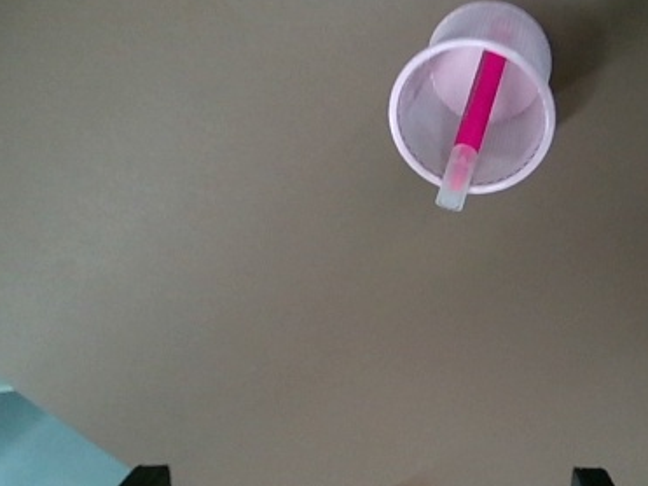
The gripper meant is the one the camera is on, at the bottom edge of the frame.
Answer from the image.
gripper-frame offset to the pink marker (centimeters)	5 to the right, 12 up and 24 forward
